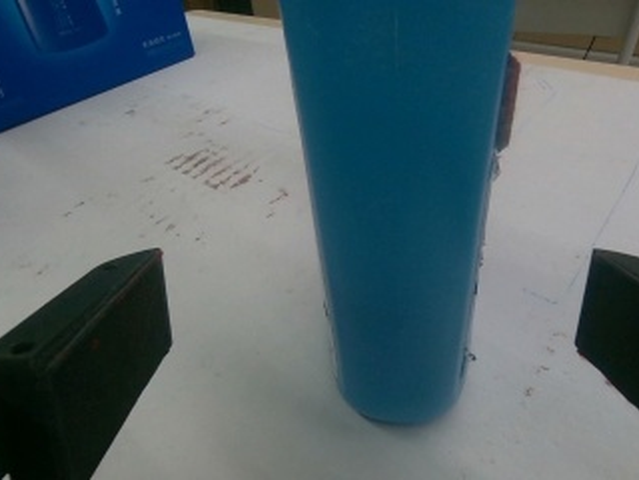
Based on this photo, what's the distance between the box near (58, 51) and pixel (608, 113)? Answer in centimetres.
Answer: ~46.9 centimetres
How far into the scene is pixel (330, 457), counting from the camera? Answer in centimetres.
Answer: ~15.6 centimetres
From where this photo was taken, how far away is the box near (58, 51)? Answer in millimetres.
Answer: ~405 millimetres
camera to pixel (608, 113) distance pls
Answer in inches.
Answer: ~12.2 inches
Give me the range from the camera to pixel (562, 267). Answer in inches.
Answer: ~8.2 inches
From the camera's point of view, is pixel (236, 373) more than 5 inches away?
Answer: Yep
